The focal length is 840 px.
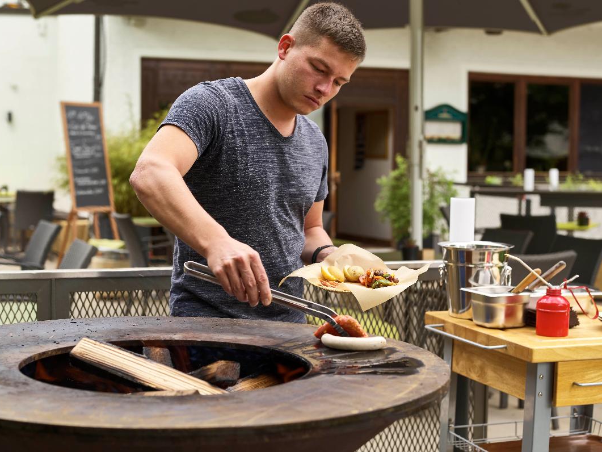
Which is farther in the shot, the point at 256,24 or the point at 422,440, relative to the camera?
the point at 256,24

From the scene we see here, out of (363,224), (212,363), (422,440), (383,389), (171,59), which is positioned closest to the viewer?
(383,389)

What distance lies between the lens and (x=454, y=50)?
1225 centimetres

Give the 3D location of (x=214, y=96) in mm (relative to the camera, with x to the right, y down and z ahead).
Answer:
(-217, -327, 2114)

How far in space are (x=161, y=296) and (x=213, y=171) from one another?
1.13 metres

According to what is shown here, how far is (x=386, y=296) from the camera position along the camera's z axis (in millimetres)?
2129

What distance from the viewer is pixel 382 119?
13.1m

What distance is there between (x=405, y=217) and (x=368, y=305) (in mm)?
4843

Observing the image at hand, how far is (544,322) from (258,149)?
1.01 meters

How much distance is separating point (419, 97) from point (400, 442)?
279cm

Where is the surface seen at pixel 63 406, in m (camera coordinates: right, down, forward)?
(-0.38, 0.29, 1.35)

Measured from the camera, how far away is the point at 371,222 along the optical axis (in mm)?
13589

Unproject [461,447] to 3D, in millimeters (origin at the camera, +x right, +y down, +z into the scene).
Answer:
(571, 788, 2997)

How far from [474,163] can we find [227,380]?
36.5 ft

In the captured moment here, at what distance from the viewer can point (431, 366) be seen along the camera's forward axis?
172cm

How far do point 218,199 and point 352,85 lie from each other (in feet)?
32.8

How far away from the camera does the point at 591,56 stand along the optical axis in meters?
12.8

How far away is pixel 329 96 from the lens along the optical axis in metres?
2.17

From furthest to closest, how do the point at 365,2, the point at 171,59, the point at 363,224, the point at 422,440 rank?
the point at 363,224 > the point at 171,59 > the point at 365,2 > the point at 422,440

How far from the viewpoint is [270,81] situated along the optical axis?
7.22 ft

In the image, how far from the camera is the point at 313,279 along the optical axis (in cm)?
217

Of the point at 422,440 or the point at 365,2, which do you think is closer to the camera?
the point at 422,440

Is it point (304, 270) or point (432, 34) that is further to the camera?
point (432, 34)
